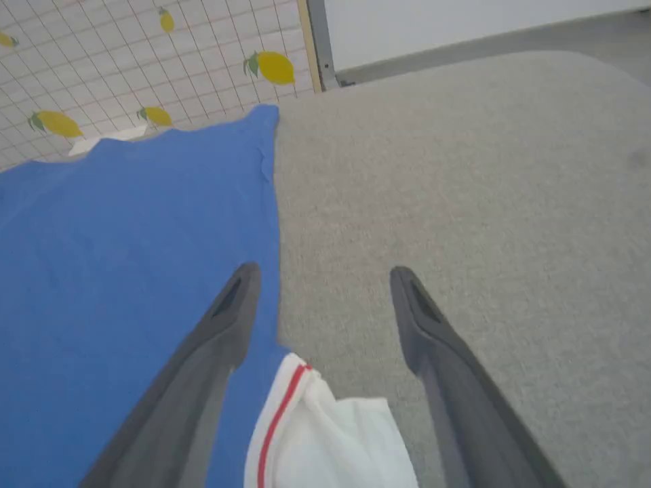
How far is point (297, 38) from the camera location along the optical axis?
0.693 metres

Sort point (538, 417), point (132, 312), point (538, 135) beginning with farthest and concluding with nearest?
point (538, 135), point (132, 312), point (538, 417)

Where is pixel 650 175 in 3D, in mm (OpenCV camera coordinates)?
(236, -50, 243)

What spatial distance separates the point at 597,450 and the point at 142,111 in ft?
3.056

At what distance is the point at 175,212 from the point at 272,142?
0.113 meters

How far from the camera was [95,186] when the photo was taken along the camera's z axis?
31.1 cm

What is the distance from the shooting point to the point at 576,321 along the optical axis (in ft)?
0.634

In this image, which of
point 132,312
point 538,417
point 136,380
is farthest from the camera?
point 132,312

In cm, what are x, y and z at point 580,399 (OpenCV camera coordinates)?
(13.1, 8.0, 17.3)

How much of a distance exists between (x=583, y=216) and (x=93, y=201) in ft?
1.306

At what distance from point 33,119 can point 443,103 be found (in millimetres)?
931

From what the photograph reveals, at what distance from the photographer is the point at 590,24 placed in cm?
91.6

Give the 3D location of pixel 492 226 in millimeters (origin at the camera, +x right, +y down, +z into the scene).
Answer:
(115, -12, 234)

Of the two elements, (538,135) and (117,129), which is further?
(117,129)

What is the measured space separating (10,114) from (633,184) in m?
1.111

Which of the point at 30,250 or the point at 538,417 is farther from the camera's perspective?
the point at 30,250

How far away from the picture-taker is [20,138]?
30.44 inches

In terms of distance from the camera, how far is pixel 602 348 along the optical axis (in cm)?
18.4

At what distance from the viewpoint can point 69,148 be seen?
2.658ft

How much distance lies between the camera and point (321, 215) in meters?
0.259

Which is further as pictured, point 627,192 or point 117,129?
point 117,129

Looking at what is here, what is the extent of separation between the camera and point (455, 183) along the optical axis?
0.262 meters

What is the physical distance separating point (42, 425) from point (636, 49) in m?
1.346
